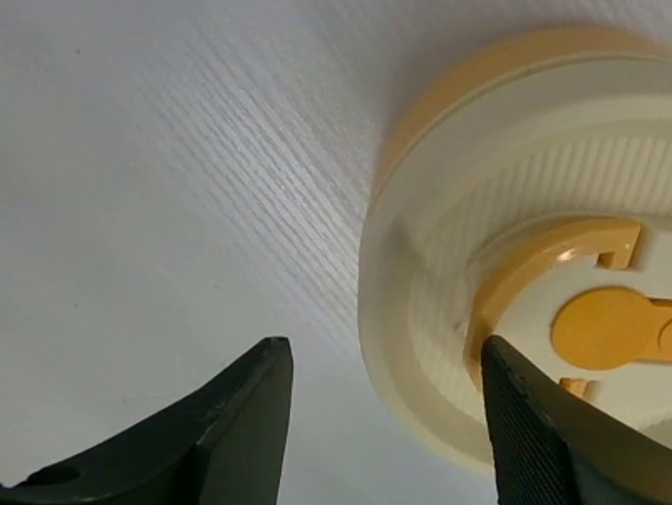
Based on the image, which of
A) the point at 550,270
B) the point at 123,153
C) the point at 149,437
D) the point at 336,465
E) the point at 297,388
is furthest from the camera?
the point at 336,465

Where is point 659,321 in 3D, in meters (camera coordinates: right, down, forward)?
(0.076, 0.016, 0.148)

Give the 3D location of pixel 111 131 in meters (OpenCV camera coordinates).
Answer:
(-0.068, -0.037, 0.205)

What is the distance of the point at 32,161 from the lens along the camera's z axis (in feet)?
0.698

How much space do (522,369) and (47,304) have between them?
0.614 feet

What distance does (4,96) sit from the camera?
0.663ft

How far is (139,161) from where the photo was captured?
20.9 centimetres

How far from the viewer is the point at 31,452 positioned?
287 millimetres

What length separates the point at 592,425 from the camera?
8.9 cm

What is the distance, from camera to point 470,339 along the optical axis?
0.156 metres

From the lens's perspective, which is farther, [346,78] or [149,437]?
[346,78]

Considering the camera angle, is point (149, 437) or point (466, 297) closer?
point (149, 437)

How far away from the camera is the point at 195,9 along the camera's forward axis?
0.184m

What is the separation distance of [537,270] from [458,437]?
5.7cm

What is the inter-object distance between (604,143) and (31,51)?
16.0 cm

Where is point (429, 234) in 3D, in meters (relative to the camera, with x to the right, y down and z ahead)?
(0.021, -0.004, 0.146)

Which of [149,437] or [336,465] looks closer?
[149,437]

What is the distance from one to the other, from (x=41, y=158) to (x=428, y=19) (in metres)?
0.127

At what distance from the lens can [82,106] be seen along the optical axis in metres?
0.202

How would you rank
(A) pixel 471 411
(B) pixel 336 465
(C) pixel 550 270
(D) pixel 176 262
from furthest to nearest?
(B) pixel 336 465
(D) pixel 176 262
(A) pixel 471 411
(C) pixel 550 270

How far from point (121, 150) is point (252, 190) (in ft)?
0.137

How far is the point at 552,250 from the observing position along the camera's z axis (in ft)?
0.460

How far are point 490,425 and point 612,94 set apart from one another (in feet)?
0.231
